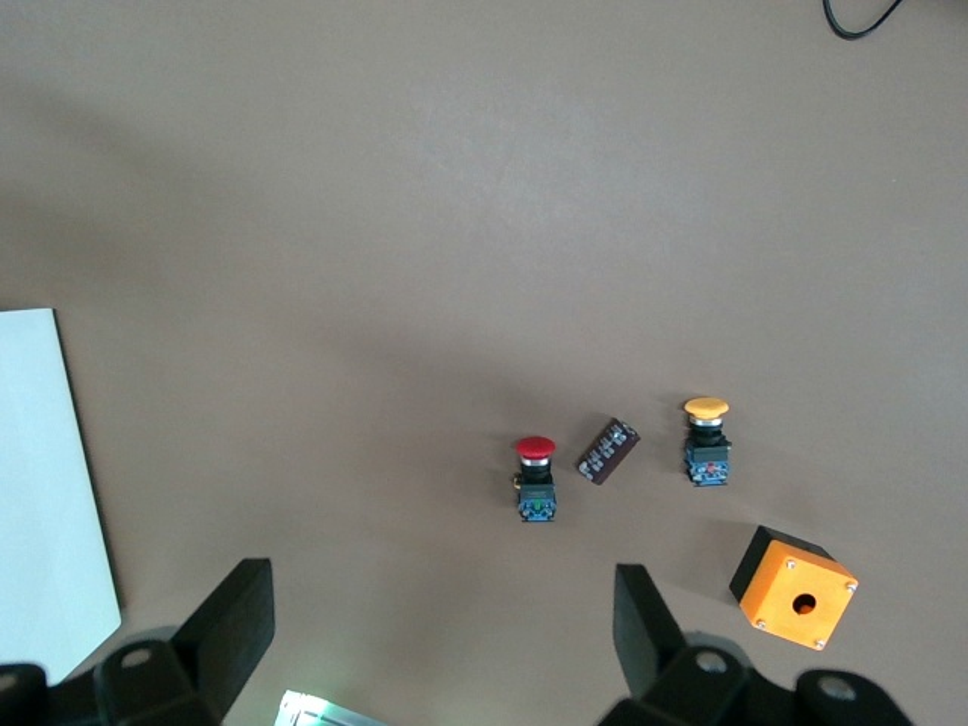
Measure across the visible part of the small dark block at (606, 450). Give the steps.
True size ≈ 6.6 cm
Edges: (584, 477), (628, 425)
Apparent size = √((628 − 584)² + (477 − 425)²) = 68 px
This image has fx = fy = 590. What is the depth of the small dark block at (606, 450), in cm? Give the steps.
Depth = focal length × true size / apparent size = 590 × 6.6 / 68 = 57.3 cm
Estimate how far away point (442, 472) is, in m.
0.594
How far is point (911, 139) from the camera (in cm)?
51.1
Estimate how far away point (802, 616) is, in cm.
53.8
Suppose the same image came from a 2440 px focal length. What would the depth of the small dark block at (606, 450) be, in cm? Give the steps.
Depth = focal length × true size / apparent size = 2440 × 6.6 / 68 = 236.8 cm
